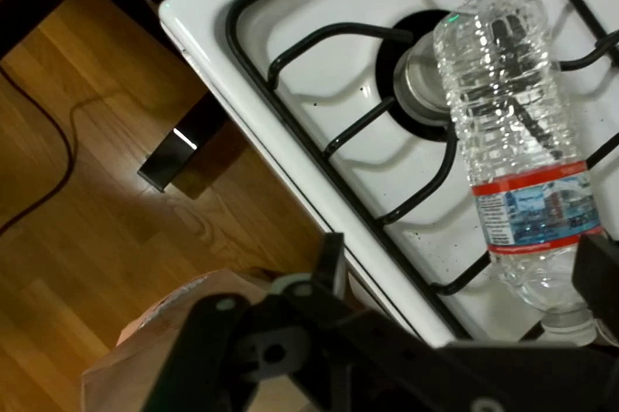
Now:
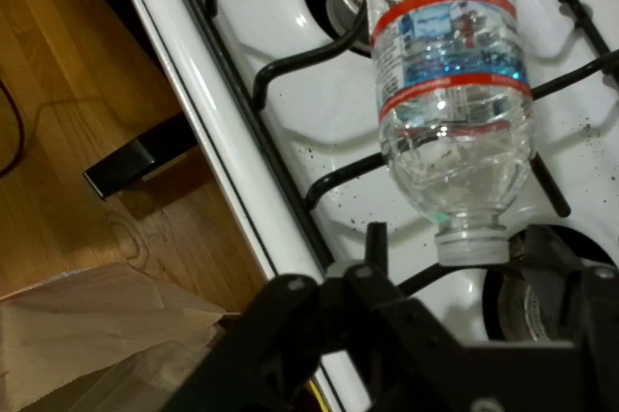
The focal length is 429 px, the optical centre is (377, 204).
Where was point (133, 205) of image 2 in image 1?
[186, 187]
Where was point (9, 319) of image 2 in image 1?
hidden
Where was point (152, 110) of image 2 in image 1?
[173, 91]
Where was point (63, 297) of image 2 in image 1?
hidden
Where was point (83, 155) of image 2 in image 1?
[126, 149]
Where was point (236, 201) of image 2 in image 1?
[374, 285]
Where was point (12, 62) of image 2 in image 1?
[29, 71]
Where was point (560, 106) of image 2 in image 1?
[603, 136]
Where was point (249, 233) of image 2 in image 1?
[388, 305]
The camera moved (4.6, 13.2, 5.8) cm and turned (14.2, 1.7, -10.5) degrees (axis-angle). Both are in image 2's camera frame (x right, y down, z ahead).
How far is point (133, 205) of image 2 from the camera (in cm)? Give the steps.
Same point in image 1: (186, 187)
Lens distortion: small
Corrected for the turn = (186, 187) rotated by (-14.2, -1.7, 10.5) degrees = (165, 257)
Disparity in y = 257 - 205 = 52 px
Pixels from centre = 257 - 204 = 53 px
Depth = (focal length · move down - pixels from centre · move ahead) / disparity = (429 · 13.2 - 53 · 5.8) / 52 = (5662.8 - 307.4) / 52 = 5355.4 / 52 = 103.0 cm
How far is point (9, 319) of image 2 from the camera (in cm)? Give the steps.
Same point in image 1: hidden, so can't triangulate
Depth by eye ≈ 30.0 cm
